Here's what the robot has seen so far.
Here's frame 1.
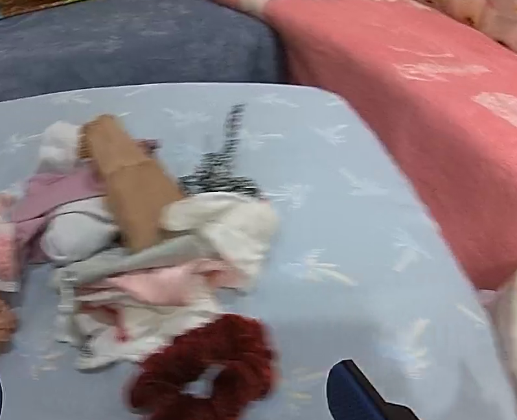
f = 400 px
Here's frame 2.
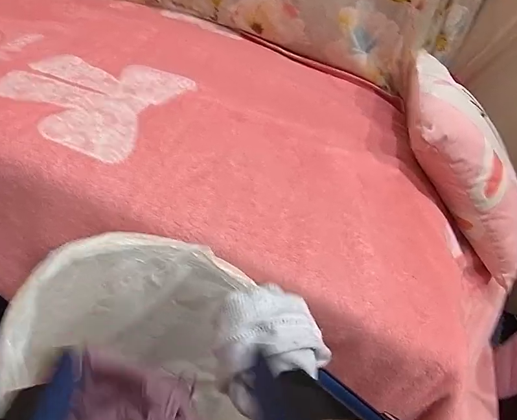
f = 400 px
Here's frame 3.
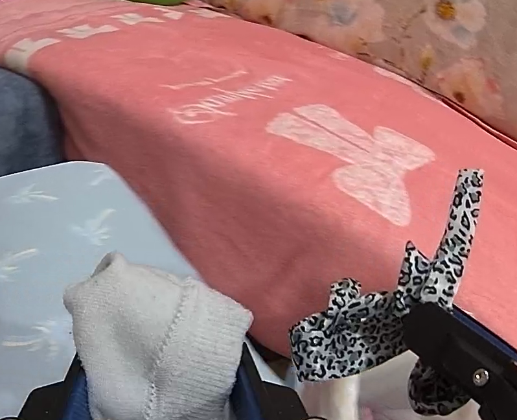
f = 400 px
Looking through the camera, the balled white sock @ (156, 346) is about 9.5 centimetres away.
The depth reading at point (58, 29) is 66.9 centimetres.
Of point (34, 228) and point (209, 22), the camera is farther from point (209, 22).
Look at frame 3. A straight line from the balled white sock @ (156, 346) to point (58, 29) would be 78.8 centimetres long.
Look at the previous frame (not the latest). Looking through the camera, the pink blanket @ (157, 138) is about 44.0 centimetres away.
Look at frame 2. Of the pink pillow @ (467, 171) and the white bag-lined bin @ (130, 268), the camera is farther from the pink pillow.
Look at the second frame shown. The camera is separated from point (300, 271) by 37.7 centimetres.
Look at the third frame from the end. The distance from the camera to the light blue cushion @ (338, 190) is 37.1 centimetres.
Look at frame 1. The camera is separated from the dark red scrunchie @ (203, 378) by 22.2 centimetres.
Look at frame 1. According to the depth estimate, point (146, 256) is 21.0 centimetres from the camera.
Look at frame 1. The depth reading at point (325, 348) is 25.0 centimetres.
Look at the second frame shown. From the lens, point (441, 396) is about 39.4 centimetres away.
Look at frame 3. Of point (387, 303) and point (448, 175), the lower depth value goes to point (387, 303).
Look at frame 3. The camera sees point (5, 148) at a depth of 56.3 centimetres.
